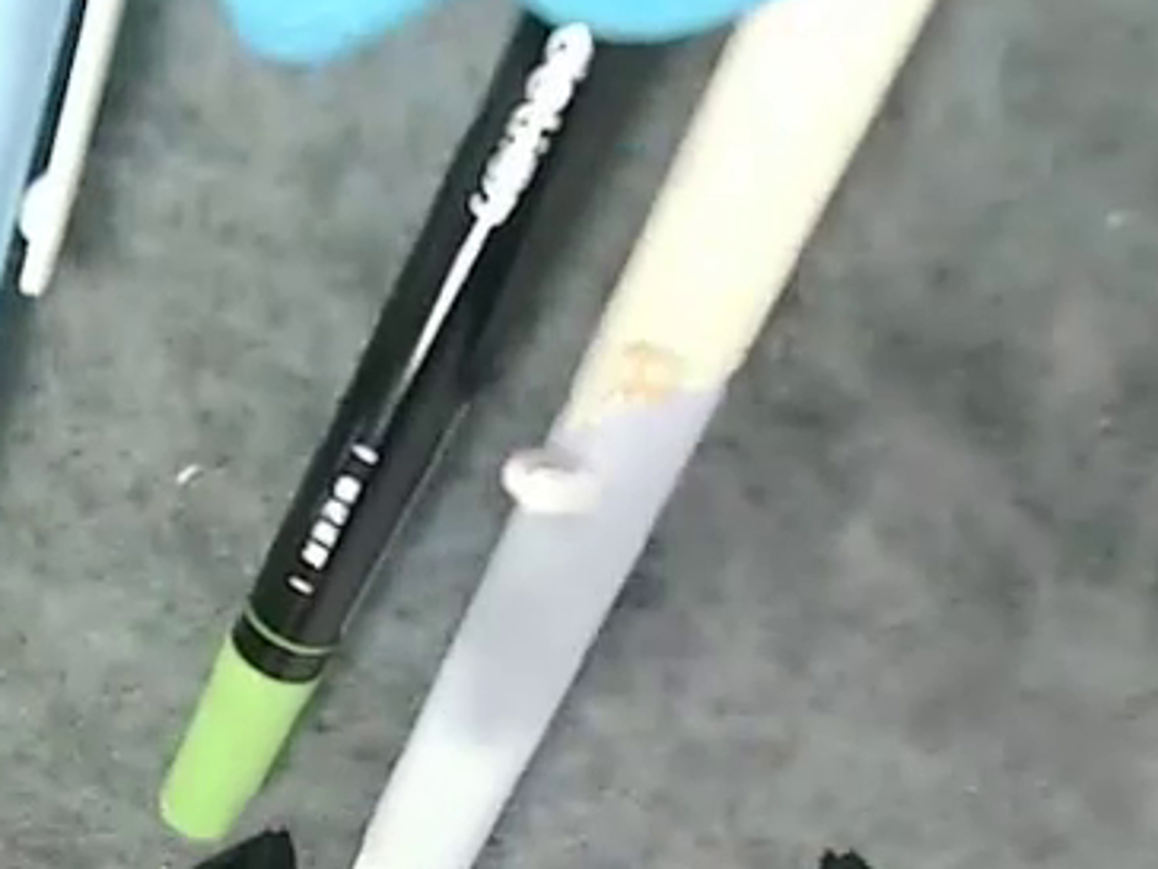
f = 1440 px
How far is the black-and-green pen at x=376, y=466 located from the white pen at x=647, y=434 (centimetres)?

2.6

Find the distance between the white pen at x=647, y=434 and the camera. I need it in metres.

0.135

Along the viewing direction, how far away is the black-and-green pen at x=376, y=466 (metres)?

0.139

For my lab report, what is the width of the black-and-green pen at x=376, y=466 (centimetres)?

1.1

